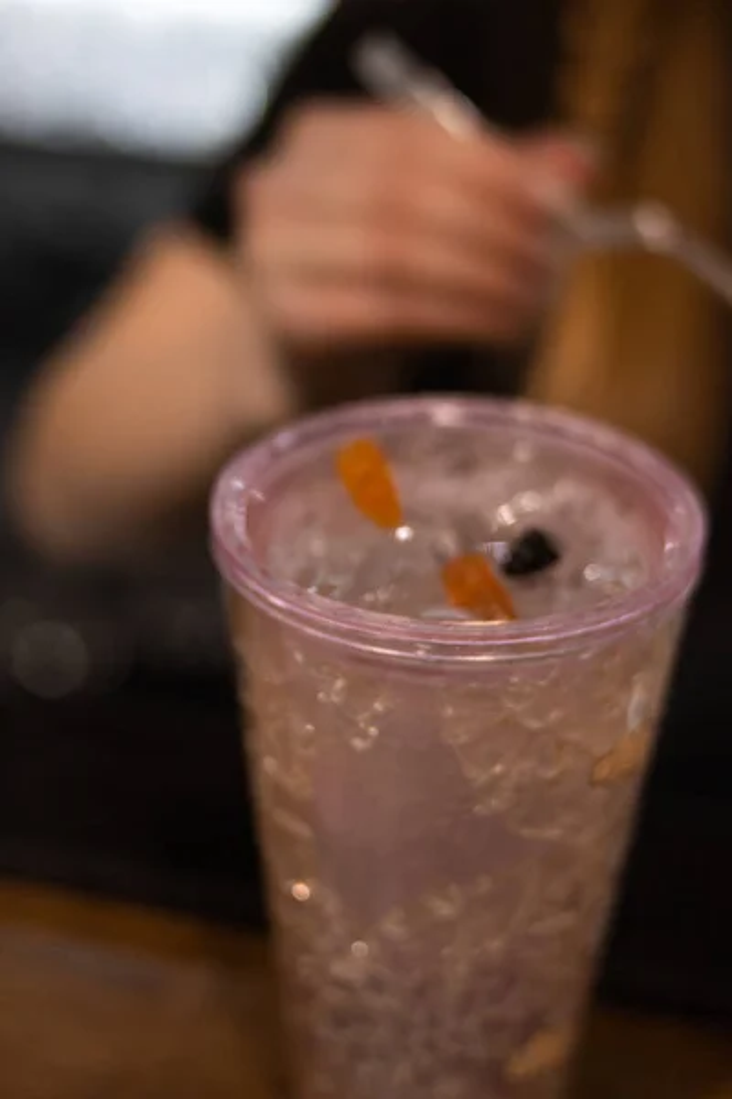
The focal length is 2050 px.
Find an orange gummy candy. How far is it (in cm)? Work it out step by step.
Location: (370, 482)
Opposite edges: (350, 444), (394, 528)
Apparent span = sqrt((394 - 350)**2 + (528 - 444)**2) = 95 px
True span ~ 1.9 cm
Depth = focal length * true span / apparent span = 2050 * 1.9 / 95 = 41.0 cm
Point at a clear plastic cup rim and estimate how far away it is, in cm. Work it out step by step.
Location: (456, 634)
Opposite edges: (211, 524), (705, 539)
Apparent span = sqrt((705 - 211)**2 + (539 - 524)**2) = 494 px
True span ~ 9.7 cm
Depth = focal length * true span / apparent span = 2050 * 9.7 / 494 = 40.3 cm
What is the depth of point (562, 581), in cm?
41.3
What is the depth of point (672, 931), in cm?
48.7
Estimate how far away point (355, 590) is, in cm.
40.7
